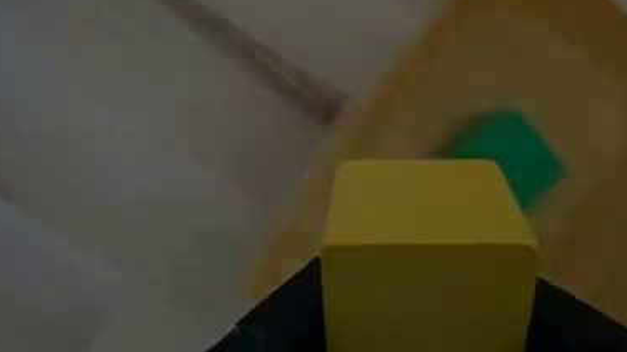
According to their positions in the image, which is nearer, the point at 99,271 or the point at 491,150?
the point at 491,150

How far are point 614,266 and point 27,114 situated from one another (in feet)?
0.686

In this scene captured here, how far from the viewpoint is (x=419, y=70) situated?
0.193 metres

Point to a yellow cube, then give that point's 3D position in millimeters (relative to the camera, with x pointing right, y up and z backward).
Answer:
[426,277], at (17, -15, -80)

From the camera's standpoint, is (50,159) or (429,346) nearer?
(429,346)

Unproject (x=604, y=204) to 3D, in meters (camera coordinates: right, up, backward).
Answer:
(0.107, -0.010, -0.189)

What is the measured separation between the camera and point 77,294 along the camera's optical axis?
19.9cm

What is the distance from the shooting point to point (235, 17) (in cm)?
19.7

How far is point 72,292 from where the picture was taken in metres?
0.199

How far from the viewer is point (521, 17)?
190mm

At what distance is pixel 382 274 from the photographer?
8.0 centimetres

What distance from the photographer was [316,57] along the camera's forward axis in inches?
7.84

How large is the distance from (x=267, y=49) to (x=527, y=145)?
3.83 inches

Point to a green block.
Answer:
[501,150]

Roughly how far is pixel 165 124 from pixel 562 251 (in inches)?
6.00

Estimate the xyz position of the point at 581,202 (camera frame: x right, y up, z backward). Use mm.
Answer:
(101, -10, -194)

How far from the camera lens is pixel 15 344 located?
199 millimetres

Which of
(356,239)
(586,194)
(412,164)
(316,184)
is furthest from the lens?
(586,194)

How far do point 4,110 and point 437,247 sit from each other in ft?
0.568
